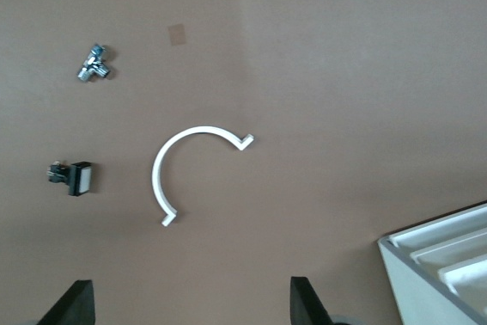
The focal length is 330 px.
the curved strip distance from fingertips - 36.1 centimeters
